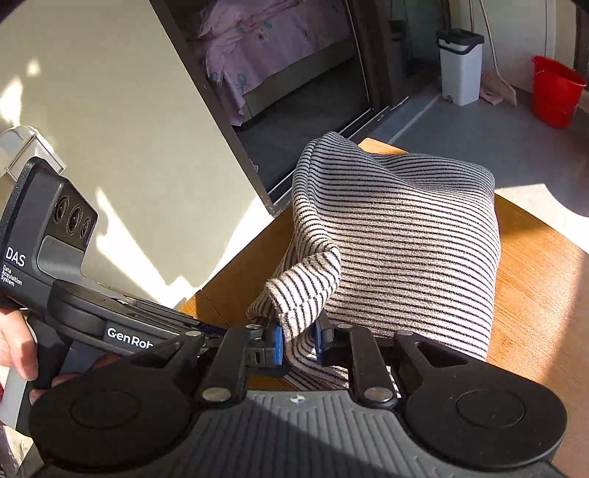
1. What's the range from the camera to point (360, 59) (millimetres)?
approx. 892 millimetres
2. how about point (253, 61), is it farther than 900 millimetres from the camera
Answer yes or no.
yes
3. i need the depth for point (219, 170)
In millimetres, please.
approx. 607 millimetres
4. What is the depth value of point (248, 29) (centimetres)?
approx. 93.7 centimetres
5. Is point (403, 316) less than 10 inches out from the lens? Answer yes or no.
yes
